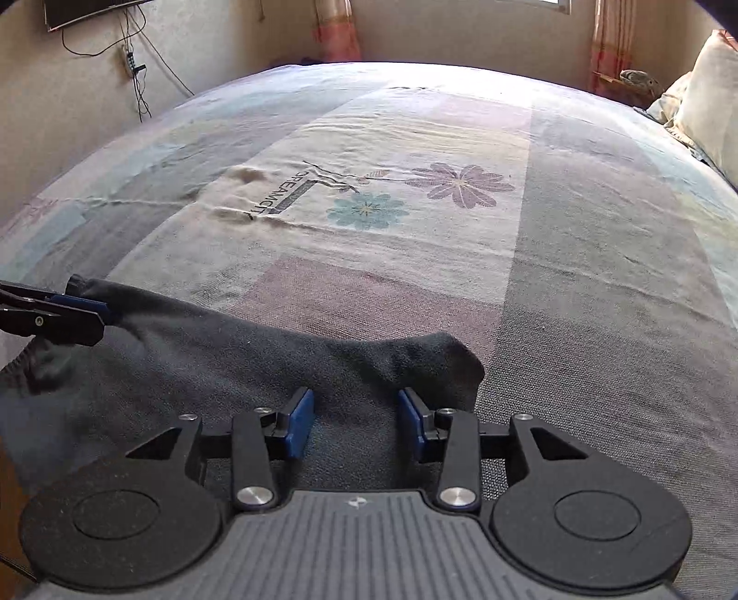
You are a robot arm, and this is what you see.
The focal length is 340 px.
### closer one? the point at (262, 54) / the point at (306, 353)
The point at (306, 353)

### What depth does the camera see the point at (104, 319) at? Answer in metres. No need to be exact.
About 0.20 m

### The point at (495, 149) is how far from the camera? Answer in metres. No need to be exact.
About 0.38 m

### Estimate the depth separation of the point at (253, 300) relative to the point at (189, 398). Answer in metres. No need to be exact.
About 0.09 m

### Does the point at (87, 182) sit beyond the 0.23 m mark from the camera?
Yes

### How far is the point at (495, 149) located from the point at (87, 182)? Answer in metres. No need to be exact.
About 0.79 m

